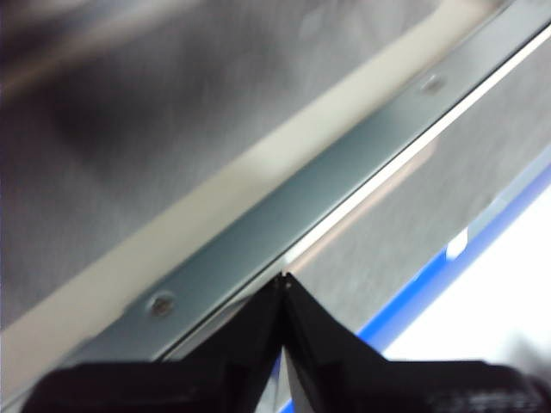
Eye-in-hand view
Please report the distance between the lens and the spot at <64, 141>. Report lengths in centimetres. 22.3 cm
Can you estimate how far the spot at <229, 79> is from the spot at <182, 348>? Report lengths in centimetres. 17.8 cm
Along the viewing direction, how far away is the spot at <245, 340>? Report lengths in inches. 3.4 in
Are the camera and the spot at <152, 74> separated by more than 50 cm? No
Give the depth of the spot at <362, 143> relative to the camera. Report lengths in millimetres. 166 mm
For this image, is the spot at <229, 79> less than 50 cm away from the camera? Yes
